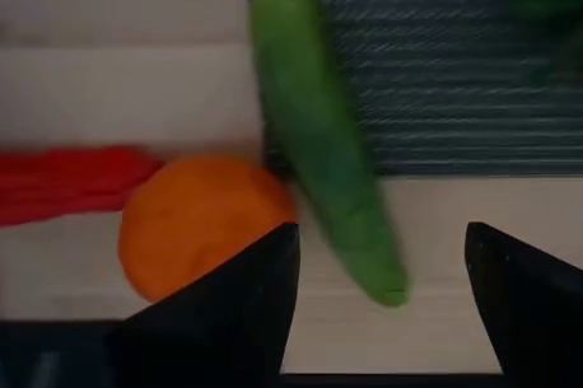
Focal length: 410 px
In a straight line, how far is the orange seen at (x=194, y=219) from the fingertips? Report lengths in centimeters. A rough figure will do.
9cm
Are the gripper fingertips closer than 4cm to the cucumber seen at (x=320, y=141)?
no
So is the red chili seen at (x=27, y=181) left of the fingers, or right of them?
left
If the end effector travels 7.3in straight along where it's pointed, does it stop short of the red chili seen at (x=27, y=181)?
no
